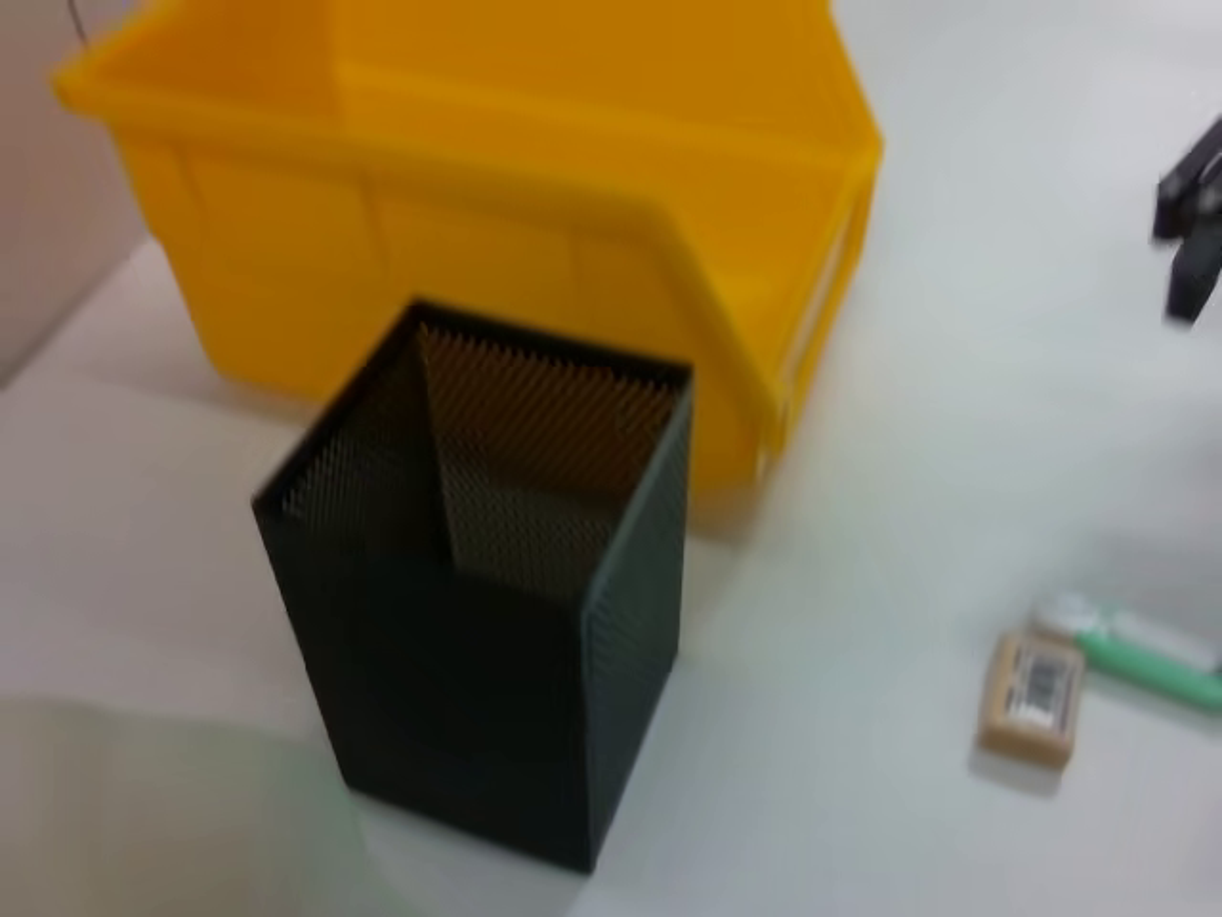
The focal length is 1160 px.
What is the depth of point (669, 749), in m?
0.32
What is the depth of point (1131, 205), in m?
0.49
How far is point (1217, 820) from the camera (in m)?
0.30
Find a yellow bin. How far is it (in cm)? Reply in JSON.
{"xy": [316, 191], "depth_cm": 33.4}
